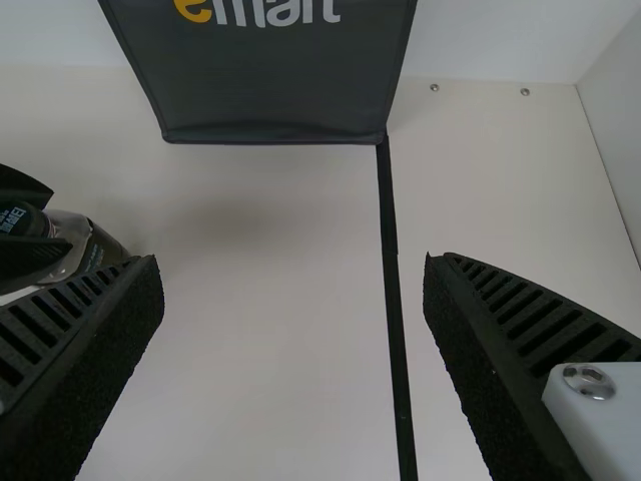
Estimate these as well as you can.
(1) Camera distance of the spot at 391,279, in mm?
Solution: approx. 458 millimetres
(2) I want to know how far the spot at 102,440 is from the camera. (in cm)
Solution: approx. 37.3 centimetres
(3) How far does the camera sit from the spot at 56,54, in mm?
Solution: approx. 559 millimetres
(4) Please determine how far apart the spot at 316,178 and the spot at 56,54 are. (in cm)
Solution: approx. 42.2 centimetres
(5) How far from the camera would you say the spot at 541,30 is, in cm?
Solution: approx. 52.8 centimetres
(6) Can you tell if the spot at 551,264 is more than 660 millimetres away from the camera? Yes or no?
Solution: no
